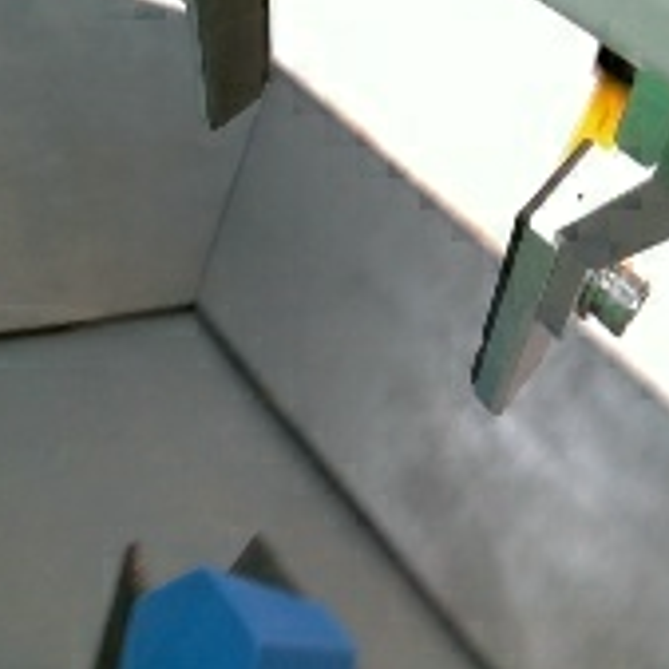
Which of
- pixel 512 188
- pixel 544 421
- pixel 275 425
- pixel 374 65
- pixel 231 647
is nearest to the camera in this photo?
pixel 231 647

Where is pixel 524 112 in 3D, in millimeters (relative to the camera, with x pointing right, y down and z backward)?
(181, -158, -596)

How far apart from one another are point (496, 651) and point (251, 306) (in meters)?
0.284

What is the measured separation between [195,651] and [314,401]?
1.030ft

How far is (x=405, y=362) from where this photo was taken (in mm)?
505

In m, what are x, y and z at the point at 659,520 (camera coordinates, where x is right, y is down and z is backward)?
(0.226, 0.097, -0.436)

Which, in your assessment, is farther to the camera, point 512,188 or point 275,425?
point 512,188

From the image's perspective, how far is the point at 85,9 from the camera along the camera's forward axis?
485 millimetres

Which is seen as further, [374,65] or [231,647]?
[374,65]

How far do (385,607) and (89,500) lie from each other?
0.660ft

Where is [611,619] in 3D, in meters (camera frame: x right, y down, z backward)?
(0.185, 0.143, -0.416)

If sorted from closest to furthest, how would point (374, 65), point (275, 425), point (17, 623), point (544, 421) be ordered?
1. point (17, 623)
2. point (544, 421)
3. point (275, 425)
4. point (374, 65)

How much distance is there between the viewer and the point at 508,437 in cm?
47.1

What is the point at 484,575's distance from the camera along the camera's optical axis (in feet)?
1.431

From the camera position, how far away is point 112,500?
37.5 centimetres

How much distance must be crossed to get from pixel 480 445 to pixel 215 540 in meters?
0.205

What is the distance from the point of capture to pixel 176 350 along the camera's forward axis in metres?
0.510

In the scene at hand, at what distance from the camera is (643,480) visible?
0.448 m

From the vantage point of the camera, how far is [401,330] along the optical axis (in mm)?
516

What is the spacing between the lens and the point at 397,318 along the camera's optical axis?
20.47 inches

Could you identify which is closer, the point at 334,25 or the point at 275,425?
the point at 275,425

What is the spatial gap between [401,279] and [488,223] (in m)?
0.147

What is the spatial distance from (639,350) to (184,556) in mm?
424
